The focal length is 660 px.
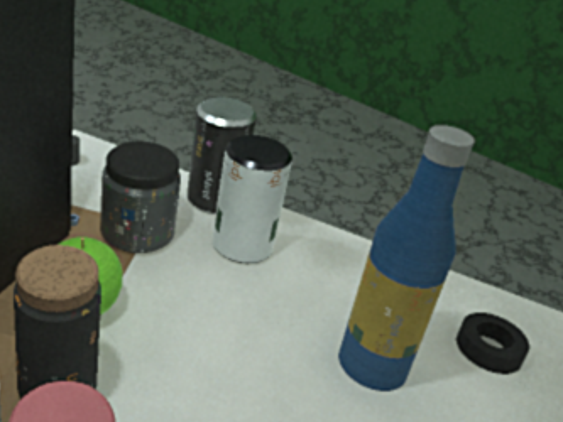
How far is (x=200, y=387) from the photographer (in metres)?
0.55

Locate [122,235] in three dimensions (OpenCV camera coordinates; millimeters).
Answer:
(-163, 26, 654)

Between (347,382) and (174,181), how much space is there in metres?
0.24

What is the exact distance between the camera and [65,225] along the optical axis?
660 millimetres

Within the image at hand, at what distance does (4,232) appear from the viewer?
1.831ft

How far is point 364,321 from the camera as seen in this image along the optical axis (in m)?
0.57

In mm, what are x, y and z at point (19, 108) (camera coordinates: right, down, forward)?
(-219, -84, 516)

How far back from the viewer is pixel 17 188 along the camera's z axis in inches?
21.82

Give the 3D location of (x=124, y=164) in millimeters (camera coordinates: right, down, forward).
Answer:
(-157, -45, 633)

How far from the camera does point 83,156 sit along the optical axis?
80.9 centimetres

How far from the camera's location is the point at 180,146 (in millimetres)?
2730

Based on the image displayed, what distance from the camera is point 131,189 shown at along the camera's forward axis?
2.059ft

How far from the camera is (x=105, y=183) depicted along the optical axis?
2.088ft
